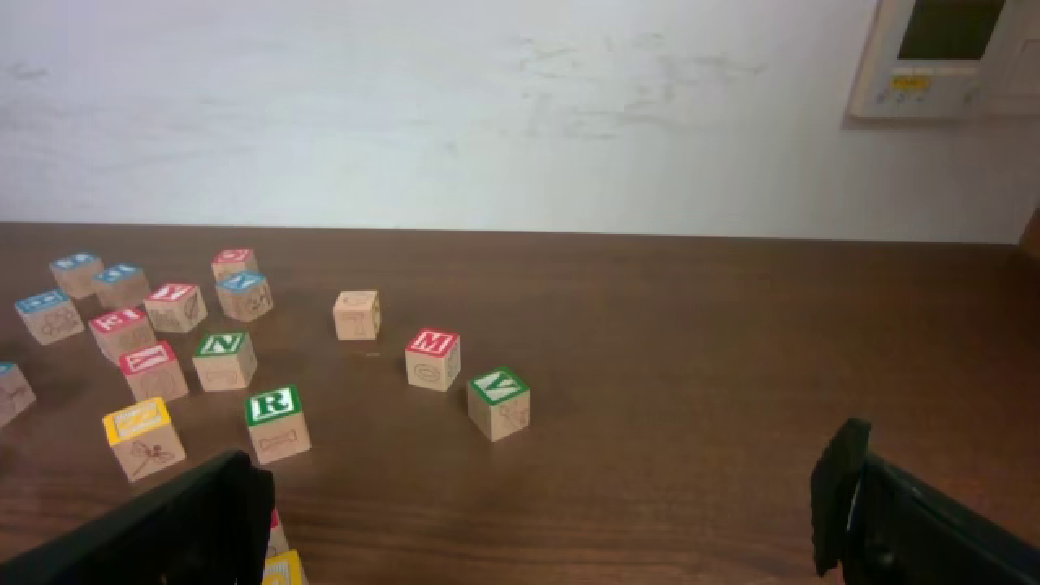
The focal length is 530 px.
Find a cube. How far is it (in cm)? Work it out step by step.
Position in the image: (49, 311)
Opposite edges: (41, 294), (59, 341)
Apparent span = sqrt((59 - 41)^2 + (341 - 294)^2) = 50 px
Actual span ≈ 4.0 cm
Distance = focal length * actual span / apparent span = 530 * 4.0 / 50 = 42.4 cm
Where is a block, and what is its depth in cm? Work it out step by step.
Position in the image: (147, 446)
Opposite edges: (130, 407), (157, 472)
Apparent span = sqrt((157 - 130)^2 + (472 - 407)^2) = 70 px
Actual span ≈ 4.2 cm
Distance = focal length * actual span / apparent span = 530 * 4.2 / 70 = 31.8 cm
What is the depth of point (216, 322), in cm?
45.2
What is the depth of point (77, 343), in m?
0.424
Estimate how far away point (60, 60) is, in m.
0.551
